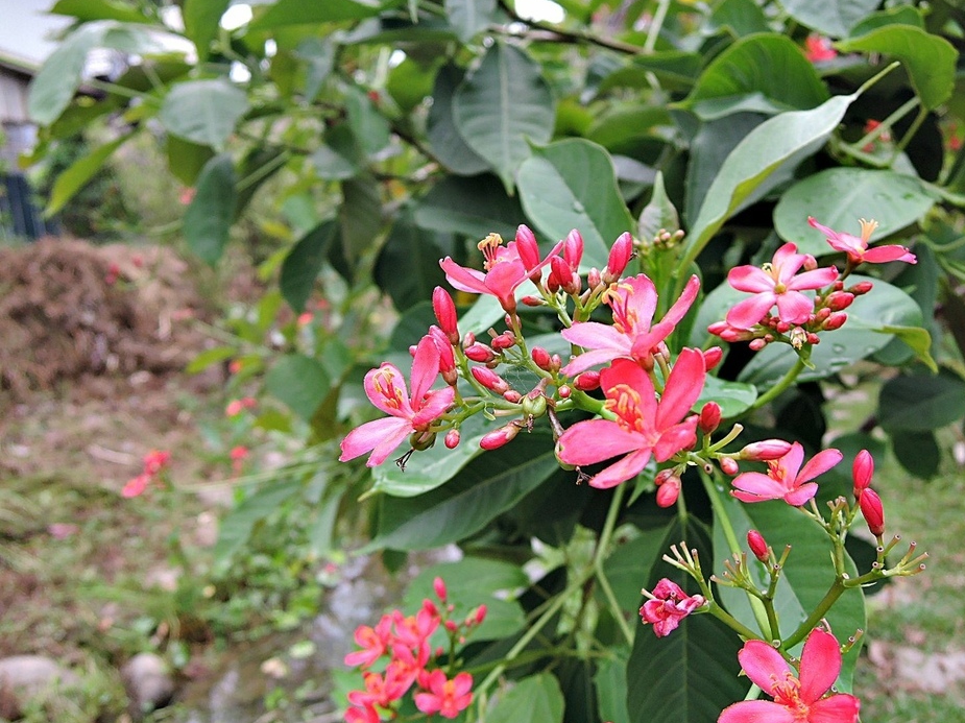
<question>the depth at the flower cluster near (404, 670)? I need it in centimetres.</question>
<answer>26.9 centimetres.</answer>
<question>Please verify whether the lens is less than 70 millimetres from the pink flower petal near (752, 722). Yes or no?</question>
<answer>No.</answer>
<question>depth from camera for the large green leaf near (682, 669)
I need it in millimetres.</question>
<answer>226 millimetres.</answer>
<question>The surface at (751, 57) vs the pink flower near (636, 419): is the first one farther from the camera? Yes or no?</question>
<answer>Yes.</answer>
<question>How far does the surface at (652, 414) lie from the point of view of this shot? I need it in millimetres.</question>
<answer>155 millimetres.</answer>
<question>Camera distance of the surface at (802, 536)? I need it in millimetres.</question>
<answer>214 millimetres.</answer>
